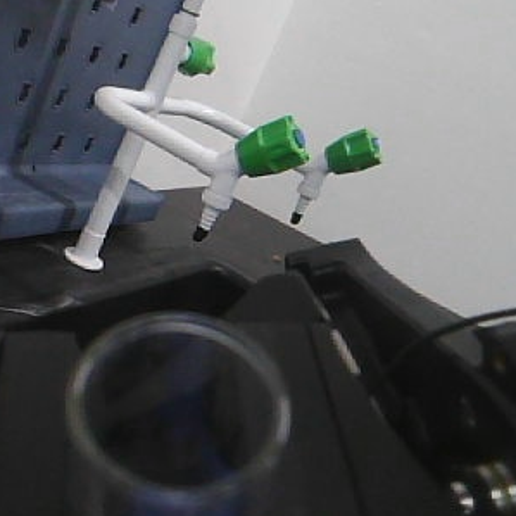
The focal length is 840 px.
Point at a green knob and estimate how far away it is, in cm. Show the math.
Location: (271, 147)
Edge pixels: (240, 162), (302, 136)
Span in pixels = √((302 - 240)² + (162 - 136)²) = 67 px
Real span ≈ 5.4 cm
Depth = focal length × real span / span in pixels = 840 × 5.4 / 67 = 67.7 cm
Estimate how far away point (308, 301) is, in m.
0.176
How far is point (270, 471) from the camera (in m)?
0.081
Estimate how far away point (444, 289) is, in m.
1.385
